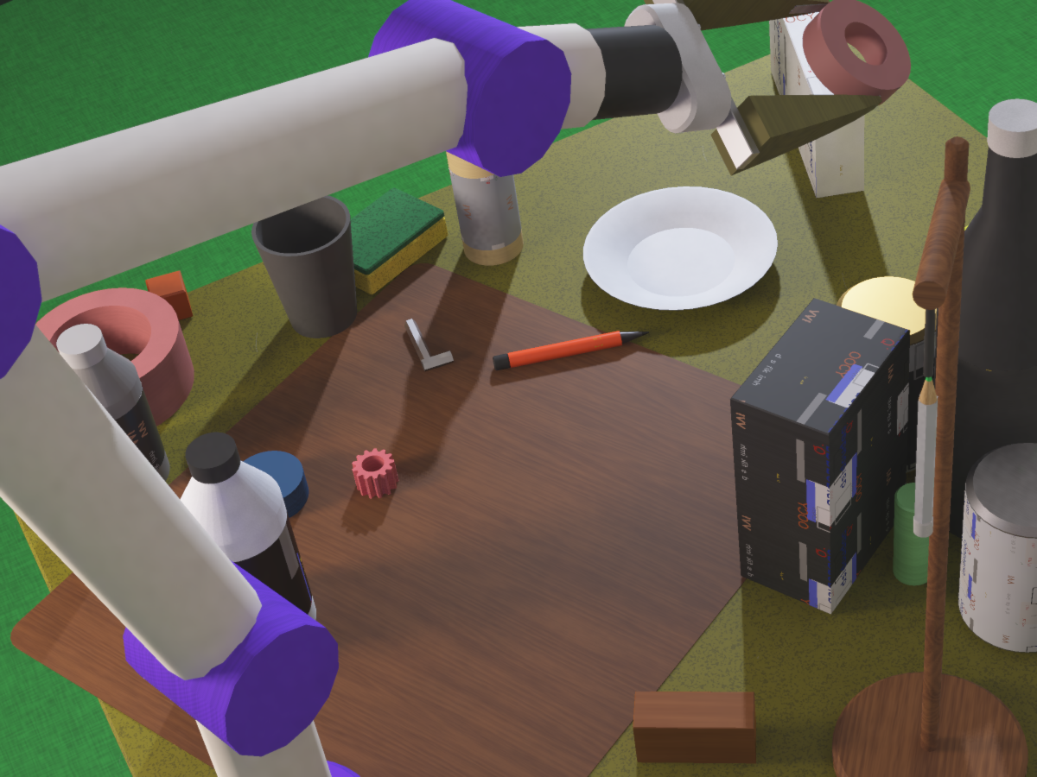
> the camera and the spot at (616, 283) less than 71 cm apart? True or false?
false
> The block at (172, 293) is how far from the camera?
142 cm
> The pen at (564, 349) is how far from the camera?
135 cm
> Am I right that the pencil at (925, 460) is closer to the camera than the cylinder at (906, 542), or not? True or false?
true
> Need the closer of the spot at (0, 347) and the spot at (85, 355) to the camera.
the spot at (0, 347)
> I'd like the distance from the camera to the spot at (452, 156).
138 cm
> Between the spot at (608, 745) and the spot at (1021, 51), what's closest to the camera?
the spot at (608, 745)
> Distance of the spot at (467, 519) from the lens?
125 cm
